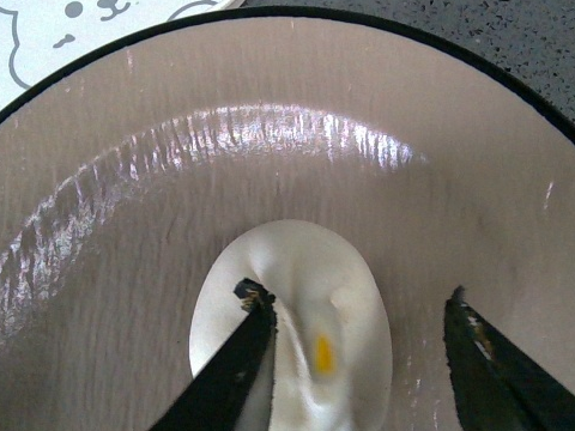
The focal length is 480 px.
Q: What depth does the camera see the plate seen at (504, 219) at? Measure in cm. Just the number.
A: 12.4
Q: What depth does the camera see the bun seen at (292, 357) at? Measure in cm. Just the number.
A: 10.7
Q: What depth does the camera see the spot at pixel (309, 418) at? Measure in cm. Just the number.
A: 10.5
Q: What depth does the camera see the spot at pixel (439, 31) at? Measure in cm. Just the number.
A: 19.2
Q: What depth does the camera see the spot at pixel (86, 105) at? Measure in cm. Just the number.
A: 15.3
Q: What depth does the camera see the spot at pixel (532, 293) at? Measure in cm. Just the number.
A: 11.7
